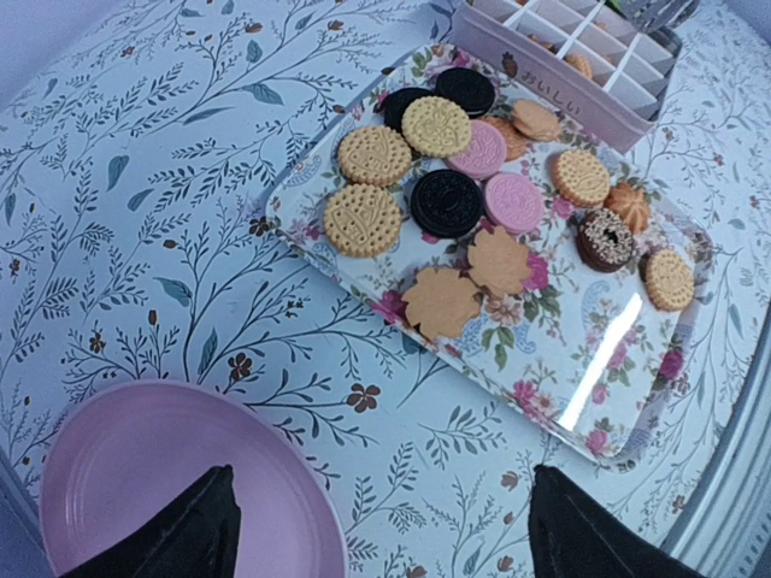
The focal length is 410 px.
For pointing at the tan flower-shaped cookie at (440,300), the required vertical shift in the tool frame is down.
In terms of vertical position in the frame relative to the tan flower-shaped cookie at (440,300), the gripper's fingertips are further down.
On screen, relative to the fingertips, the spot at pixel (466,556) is lower.
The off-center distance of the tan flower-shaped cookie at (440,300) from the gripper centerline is 0.032 metres to the right.
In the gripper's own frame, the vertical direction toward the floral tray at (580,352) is down.
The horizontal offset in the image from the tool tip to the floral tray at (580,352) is 0.128 metres to the right.
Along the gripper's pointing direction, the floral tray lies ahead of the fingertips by 0.141 metres.
